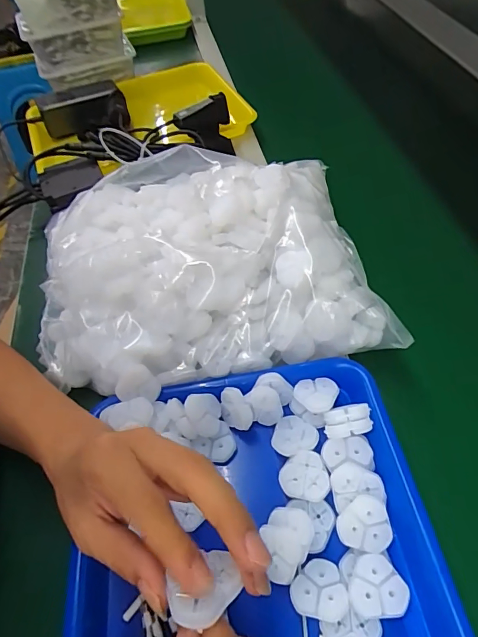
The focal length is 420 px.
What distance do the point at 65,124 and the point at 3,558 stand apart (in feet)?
2.099

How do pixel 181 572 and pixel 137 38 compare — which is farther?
pixel 137 38

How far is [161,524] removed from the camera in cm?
19.3

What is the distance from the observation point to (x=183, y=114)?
1.935 feet

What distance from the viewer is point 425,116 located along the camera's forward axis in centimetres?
130.9

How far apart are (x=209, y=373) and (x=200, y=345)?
0.027 m

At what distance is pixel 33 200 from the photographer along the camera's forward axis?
0.554 metres

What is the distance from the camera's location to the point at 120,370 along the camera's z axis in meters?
0.357

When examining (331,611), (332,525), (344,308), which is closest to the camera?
(331,611)

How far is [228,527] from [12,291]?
60.63 inches

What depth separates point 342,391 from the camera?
1.202 ft

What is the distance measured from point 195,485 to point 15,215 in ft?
5.873

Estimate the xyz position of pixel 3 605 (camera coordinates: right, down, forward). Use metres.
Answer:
(-0.176, 0.215, 0.314)

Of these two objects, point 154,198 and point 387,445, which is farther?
point 154,198

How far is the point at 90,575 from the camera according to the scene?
0.305 m

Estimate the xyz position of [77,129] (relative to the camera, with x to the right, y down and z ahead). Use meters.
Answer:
(-0.266, -0.310, 0.690)

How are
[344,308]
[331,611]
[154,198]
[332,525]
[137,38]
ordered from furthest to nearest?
[137,38] → [154,198] → [344,308] → [332,525] → [331,611]

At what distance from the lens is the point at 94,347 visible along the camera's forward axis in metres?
0.380

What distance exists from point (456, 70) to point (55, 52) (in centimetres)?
97.5

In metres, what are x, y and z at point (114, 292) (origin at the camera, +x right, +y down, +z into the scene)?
(-0.112, -0.024, 0.378)

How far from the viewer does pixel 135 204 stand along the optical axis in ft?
1.463

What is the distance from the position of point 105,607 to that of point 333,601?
159 mm

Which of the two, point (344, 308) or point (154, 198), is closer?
point (344, 308)
